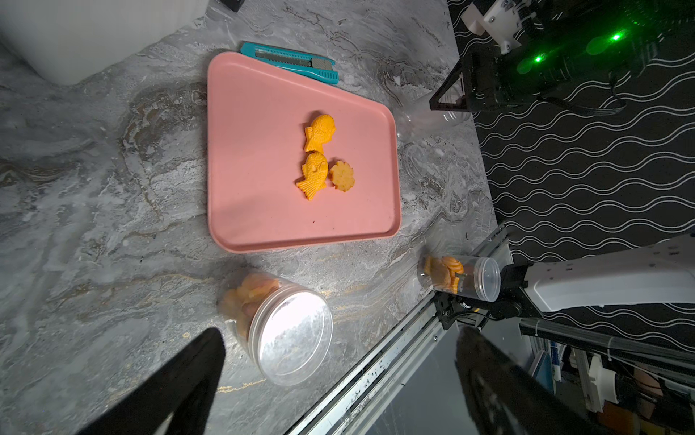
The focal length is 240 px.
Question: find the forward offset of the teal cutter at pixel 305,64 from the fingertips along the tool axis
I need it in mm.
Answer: ~333 millimeters.

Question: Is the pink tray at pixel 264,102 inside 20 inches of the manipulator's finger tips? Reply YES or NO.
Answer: YES.

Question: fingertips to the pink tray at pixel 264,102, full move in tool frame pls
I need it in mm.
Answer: 99 millimeters left, then 59 millimeters up, then 270 millimeters forward.

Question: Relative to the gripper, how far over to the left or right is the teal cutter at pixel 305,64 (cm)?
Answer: 5.2 centimeters left.

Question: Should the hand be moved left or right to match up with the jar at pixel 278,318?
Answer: Left.

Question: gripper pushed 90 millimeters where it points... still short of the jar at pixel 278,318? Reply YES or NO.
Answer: NO.

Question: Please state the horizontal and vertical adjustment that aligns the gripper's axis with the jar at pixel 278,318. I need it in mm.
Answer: 44 millimeters left, then 54 millimeters down.

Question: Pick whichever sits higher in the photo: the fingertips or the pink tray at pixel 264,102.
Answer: The pink tray at pixel 264,102.

